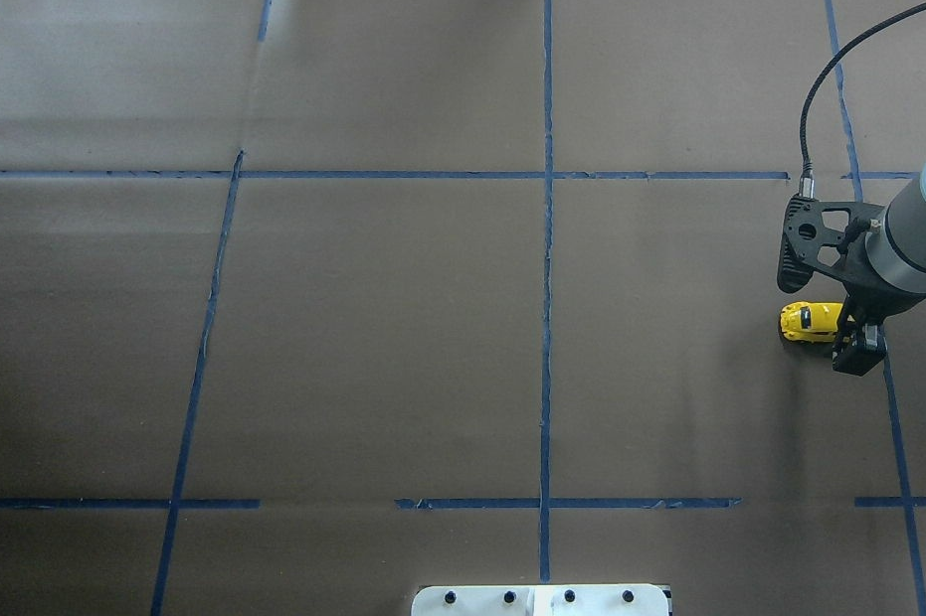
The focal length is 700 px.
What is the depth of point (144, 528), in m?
0.741
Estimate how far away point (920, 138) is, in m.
0.924
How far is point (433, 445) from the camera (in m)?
0.779
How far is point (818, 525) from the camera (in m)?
0.756
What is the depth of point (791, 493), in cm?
76.2
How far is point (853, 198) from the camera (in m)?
0.890
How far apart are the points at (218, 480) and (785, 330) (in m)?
0.661
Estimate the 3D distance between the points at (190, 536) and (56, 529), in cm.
14.3
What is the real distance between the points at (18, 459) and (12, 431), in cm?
3.2
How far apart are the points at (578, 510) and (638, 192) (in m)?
0.392
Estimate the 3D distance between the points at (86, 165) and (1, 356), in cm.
25.2
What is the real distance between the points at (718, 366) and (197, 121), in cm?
74.4
